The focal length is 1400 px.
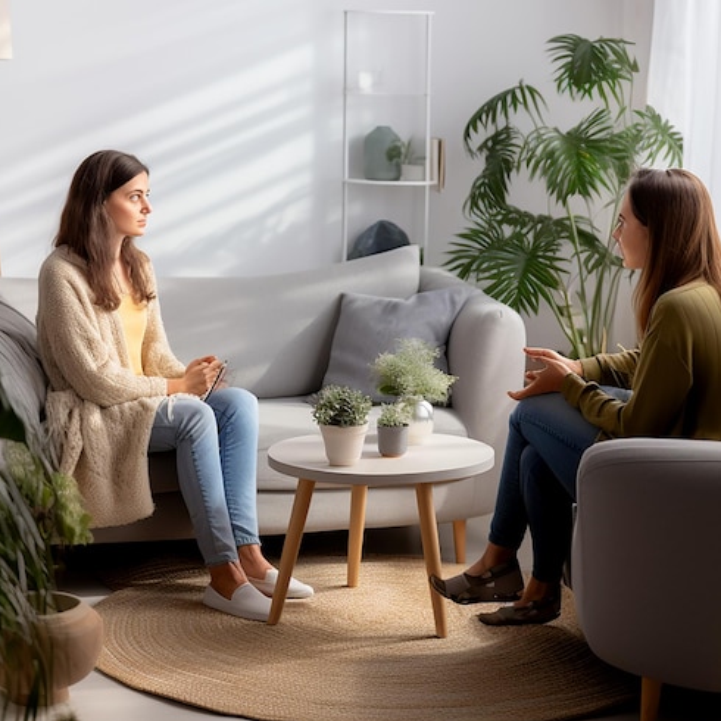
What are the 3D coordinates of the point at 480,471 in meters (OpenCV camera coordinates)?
(0.28, 0.26, 3.32)

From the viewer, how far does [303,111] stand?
218 inches

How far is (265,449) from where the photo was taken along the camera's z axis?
3.85 meters

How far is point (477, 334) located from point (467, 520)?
65cm

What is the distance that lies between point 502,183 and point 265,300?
4.08 ft

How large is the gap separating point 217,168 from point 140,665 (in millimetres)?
2708

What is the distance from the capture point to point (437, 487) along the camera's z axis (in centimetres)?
392

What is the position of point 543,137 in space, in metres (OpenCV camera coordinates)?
(0.67, -0.81, 5.08)

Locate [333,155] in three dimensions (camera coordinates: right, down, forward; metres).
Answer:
(-0.11, -0.82, 5.60)

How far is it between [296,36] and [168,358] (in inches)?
81.7

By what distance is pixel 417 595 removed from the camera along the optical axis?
3662 mm

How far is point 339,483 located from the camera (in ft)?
10.6

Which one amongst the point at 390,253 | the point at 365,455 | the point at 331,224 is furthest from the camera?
the point at 331,224

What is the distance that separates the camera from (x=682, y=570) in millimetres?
2573

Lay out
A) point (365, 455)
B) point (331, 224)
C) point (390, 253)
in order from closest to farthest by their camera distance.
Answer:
point (365, 455)
point (390, 253)
point (331, 224)

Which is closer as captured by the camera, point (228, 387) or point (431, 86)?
point (228, 387)

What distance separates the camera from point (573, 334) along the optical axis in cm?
530

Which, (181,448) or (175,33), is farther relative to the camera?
(175,33)

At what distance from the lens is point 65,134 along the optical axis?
17.3 ft

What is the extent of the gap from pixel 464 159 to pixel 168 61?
4.17 feet

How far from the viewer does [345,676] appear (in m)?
3.09

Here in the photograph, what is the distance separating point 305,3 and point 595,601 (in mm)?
3389

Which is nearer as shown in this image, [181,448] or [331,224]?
[181,448]
